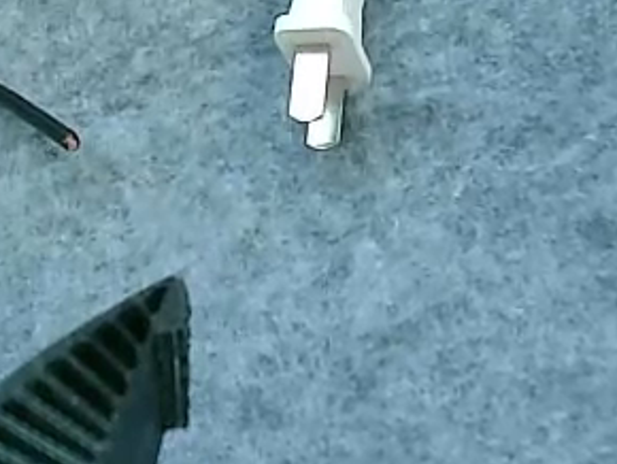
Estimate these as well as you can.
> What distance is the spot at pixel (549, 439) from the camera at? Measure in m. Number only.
0.169
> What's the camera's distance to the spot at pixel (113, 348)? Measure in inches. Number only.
4.4
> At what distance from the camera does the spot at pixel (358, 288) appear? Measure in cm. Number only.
17.9
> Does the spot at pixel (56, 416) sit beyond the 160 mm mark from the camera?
no
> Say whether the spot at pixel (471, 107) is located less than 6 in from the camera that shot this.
no
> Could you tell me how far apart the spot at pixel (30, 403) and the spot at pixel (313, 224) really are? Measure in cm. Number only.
9.0
